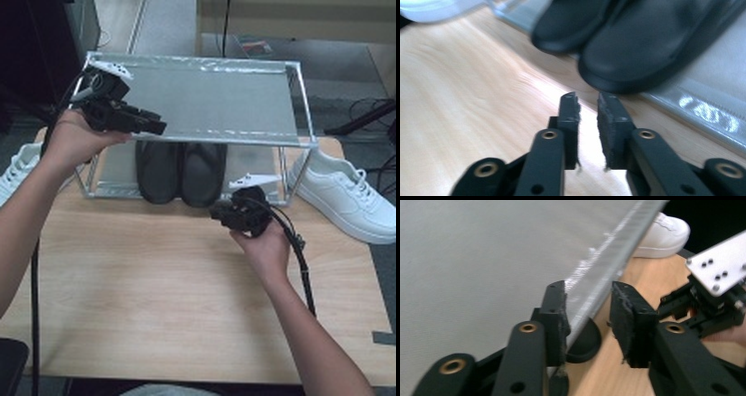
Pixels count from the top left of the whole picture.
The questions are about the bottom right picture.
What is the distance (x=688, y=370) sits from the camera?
54 mm

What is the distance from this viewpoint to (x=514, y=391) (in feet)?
0.167

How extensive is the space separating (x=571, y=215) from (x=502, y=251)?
0.292 feet

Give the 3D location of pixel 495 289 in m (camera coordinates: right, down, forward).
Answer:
(-0.070, -0.008, 0.175)

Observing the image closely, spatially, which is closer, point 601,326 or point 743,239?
point 743,239

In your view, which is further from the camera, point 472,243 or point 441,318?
point 472,243

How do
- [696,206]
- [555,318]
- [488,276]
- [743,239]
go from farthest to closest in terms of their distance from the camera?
[696,206] → [743,239] → [488,276] → [555,318]

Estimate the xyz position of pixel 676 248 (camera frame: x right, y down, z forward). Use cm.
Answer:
(25.9, -12.5, 49.5)

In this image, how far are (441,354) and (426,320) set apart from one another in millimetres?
32

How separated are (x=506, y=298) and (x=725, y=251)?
233 mm

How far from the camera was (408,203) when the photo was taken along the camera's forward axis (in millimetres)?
204

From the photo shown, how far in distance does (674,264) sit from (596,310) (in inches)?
16.28

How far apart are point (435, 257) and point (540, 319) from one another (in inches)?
6.32

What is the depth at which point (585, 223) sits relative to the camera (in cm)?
22.0

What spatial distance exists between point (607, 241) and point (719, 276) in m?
0.126

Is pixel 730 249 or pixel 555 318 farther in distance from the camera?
pixel 730 249

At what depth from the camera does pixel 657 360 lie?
73mm

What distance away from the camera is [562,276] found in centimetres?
18.5

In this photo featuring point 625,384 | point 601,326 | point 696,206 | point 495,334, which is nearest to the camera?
point 495,334

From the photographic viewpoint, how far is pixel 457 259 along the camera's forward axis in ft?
0.601

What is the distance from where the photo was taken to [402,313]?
5.94 inches

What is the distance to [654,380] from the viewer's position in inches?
2.99

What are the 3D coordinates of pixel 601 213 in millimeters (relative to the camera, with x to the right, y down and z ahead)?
(34, -99, 231)
